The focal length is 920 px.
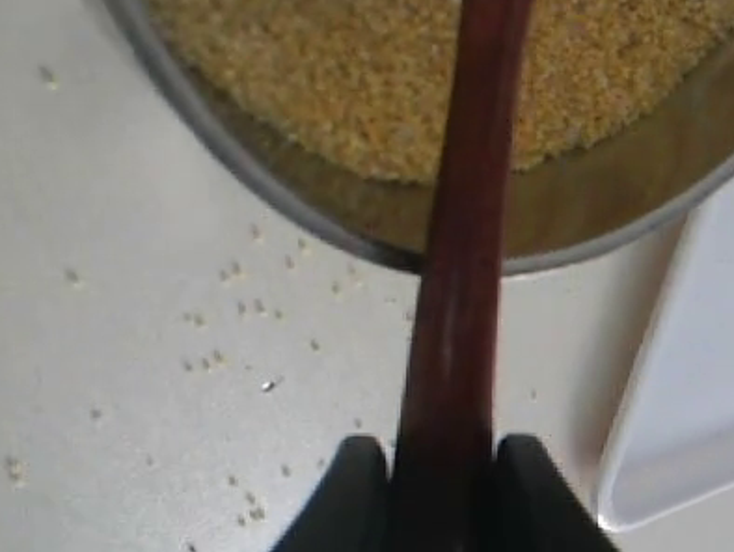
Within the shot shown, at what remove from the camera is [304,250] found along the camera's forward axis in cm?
19.1

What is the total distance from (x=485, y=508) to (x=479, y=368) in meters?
0.02

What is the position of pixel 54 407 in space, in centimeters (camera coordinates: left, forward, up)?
(5.7, 17.7, -2.4)

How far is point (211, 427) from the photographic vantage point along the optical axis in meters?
0.20

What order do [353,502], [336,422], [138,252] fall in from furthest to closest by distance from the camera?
[336,422] → [138,252] → [353,502]

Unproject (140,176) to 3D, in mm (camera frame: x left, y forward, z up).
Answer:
(39, 163, 17)

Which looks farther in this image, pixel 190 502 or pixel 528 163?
pixel 190 502

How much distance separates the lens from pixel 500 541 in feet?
0.33

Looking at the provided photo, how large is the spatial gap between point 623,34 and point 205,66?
69 mm

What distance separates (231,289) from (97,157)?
40mm

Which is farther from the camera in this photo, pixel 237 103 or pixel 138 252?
pixel 138 252

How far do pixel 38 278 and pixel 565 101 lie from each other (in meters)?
0.09

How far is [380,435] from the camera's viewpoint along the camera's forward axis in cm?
23.5

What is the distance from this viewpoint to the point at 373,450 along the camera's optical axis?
0.364 feet

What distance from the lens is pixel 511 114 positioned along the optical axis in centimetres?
10.7

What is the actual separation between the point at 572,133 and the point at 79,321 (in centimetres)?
9.4

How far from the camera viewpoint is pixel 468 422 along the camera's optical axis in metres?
0.11

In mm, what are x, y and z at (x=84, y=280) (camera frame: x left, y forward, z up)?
(49, 167, -1)

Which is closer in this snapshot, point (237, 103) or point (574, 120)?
point (237, 103)

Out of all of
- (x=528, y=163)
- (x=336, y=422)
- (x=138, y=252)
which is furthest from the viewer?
(x=336, y=422)

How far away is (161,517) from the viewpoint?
0.676ft

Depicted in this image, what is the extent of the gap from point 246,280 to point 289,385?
0.106 feet

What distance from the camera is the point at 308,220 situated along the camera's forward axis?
0.11 metres
